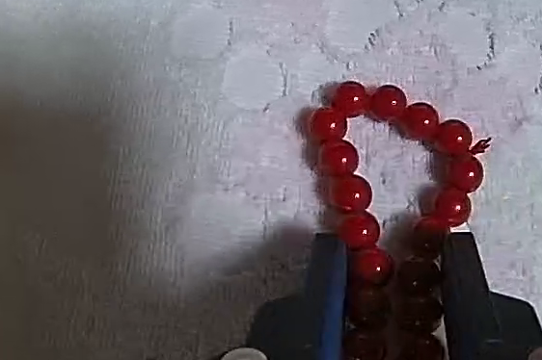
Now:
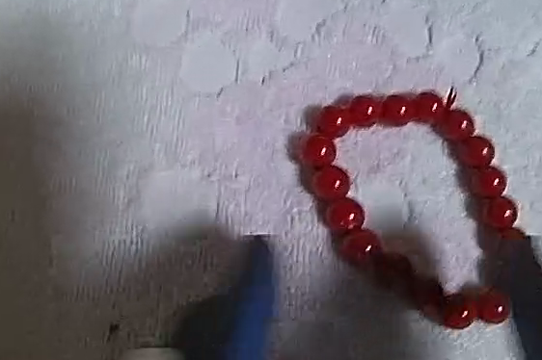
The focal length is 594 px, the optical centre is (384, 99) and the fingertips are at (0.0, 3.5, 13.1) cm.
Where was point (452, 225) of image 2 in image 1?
[516, 251]
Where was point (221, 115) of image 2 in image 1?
[267, 132]
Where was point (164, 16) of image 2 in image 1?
[206, 27]
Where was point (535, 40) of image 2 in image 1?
out of view
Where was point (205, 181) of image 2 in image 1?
[250, 205]
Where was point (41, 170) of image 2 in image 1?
[79, 186]
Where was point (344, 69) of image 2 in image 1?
[401, 82]
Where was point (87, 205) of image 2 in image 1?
[124, 226]
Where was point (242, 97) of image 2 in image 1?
[290, 113]
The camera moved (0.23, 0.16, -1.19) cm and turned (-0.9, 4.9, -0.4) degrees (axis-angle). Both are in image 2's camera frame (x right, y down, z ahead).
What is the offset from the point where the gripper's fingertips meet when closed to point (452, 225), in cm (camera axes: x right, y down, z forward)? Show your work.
Same point in image 1: (516, 251)
Lens distortion: too large to triangulate
Estimated depth ≈ 14.9 cm
Right of the camera = (x - centre x) * depth / focal length = (452 - 384) * 14.9 / 594 = 1.7 cm
Down from the camera = (y - centre y) * depth / focal length = (225 - 99) * 14.9 / 594 = 3.2 cm
Offset = (right, down, depth) - fingertips = (1.7, 3.2, 14.9) - (0.0, 3.5, 13.1) = (1.7, -0.3, 1.8) cm
Between the fingers? no
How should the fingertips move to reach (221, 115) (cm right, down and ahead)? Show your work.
Same point in image 1: (267, 132)
Lens distortion: small
With the camera's turn undone = (267, 132) rotated by (0.9, -4.9, 0.4) degrees = (213, 122)
Shift in x = 213 - 221 = -8 px, too small to triangulate
Estimated depth ≈ 14.9 cm
Right of the camera = (x - centre x) * depth / focal length = (221 - 384) * 14.9 / 594 = -4.1 cm
Down from the camera = (y - centre y) * depth / focal length = (115 - 99) * 14.9 / 594 = 0.4 cm
Offset = (right, down, depth) - fingertips = (-4.1, 0.4, 14.9) - (0.0, 3.5, 13.1) = (-4.1, -3.1, 1.8) cm
Between the fingers? no
